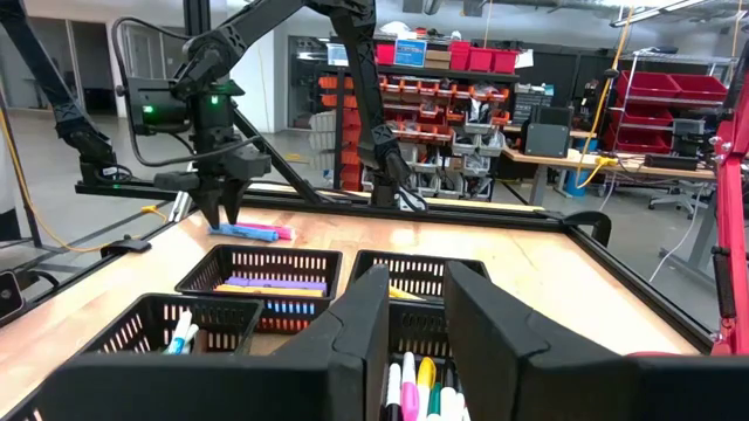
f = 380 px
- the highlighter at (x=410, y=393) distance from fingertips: 23.0 centimeters
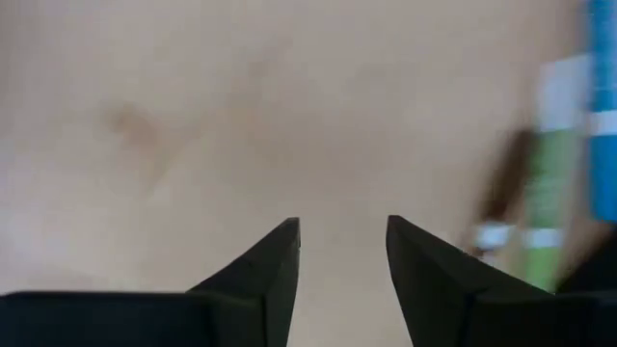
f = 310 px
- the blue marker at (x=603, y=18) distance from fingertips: 16.7 centimeters
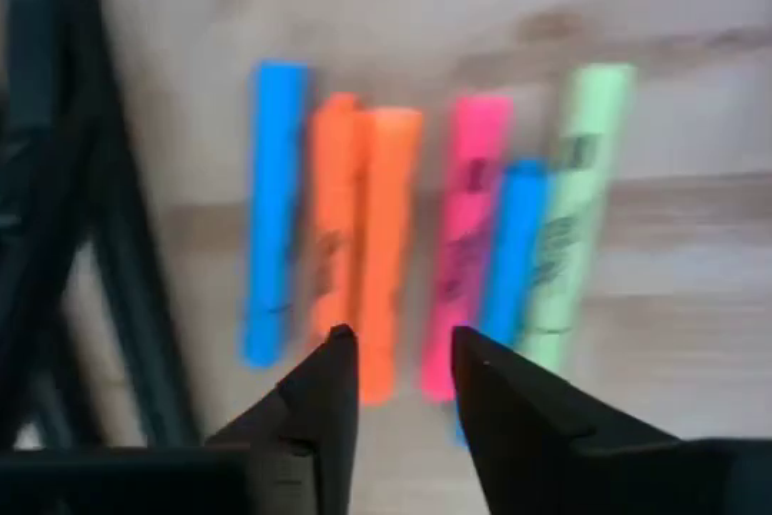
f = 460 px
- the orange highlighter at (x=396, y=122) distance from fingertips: 8.5 centimeters
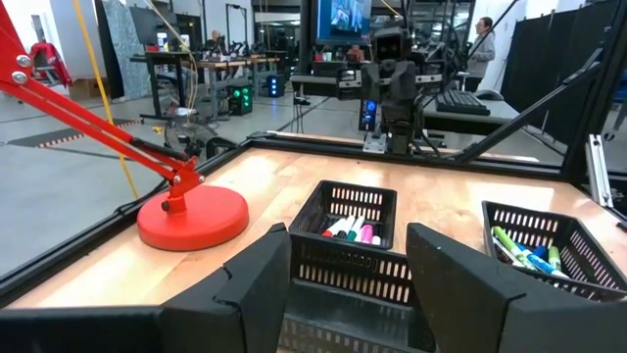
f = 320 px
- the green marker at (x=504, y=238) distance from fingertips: 36.7 centimeters
